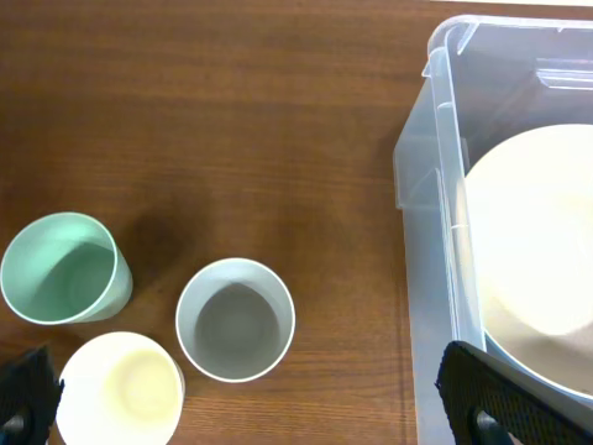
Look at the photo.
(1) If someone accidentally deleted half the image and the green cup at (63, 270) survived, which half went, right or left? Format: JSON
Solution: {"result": "right"}
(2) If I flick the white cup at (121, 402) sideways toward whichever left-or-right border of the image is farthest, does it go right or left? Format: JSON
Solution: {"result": "right"}
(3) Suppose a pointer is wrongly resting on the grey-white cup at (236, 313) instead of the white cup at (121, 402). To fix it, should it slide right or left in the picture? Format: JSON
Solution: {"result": "left"}
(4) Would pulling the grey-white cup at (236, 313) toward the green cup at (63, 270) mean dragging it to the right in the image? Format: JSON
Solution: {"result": "no"}
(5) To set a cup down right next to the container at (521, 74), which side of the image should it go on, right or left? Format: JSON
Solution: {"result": "right"}
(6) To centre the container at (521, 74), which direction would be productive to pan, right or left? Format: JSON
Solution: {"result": "right"}
